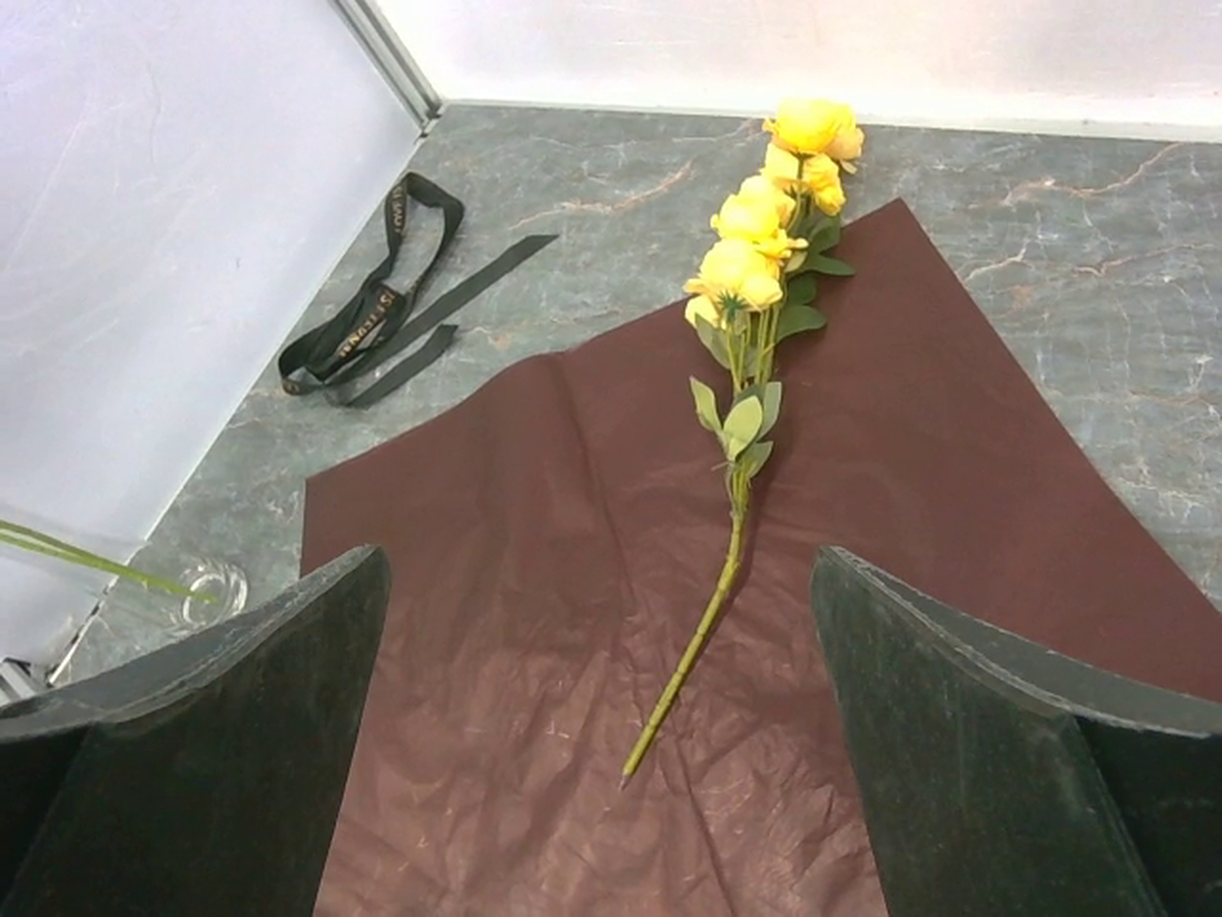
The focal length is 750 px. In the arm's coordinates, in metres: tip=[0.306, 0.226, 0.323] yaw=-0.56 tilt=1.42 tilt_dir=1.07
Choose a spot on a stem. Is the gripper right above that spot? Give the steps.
Stem: pixel (663, 705)
Going straight down, the gripper lands at: (821, 772)
Gap right in the image ≈ -0.085 m
Gap up in the image ≈ 0.043 m
Image right, in the arm's axes = (cos(yaw), sin(yaw)) = (cos(-0.56), sin(-0.56)) = (0.847, -0.531)
Image up, in the arm's axes = (-sin(yaw), cos(yaw)) = (0.531, 0.847)
Move = gap right × image right + gap up × image up = -0.085 × (0.847, -0.531) + 0.043 × (0.531, 0.847) = (-0.049, 0.082) m
Goal = tip + move = (0.306, 0.226) + (-0.049, 0.082) = (0.257, 0.308) m
Length of the move = √((-0.049)² + 0.082²) = 0.096 m
Lined up (within 0.02 m)? 0.096 ≥ 0.02, so no
